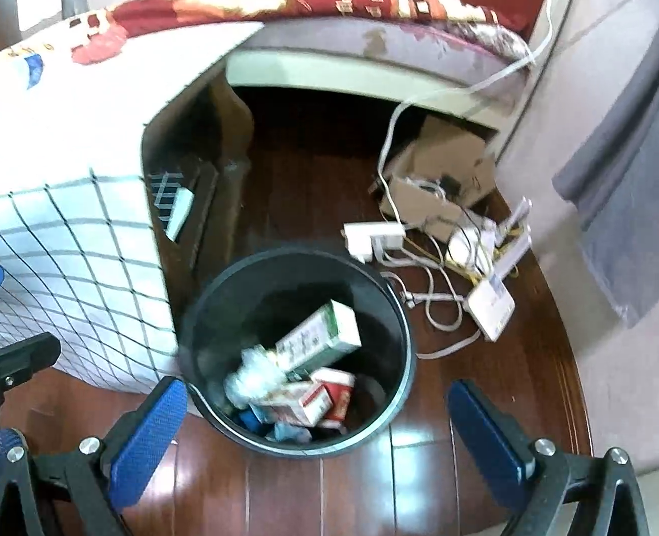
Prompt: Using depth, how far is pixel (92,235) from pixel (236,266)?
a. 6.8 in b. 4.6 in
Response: a.

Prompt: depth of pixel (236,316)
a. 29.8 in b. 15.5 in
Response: b.

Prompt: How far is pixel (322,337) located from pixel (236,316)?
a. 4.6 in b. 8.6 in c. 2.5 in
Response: a.

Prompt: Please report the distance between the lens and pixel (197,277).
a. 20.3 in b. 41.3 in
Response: a.

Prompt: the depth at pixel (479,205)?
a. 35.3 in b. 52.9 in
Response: a.

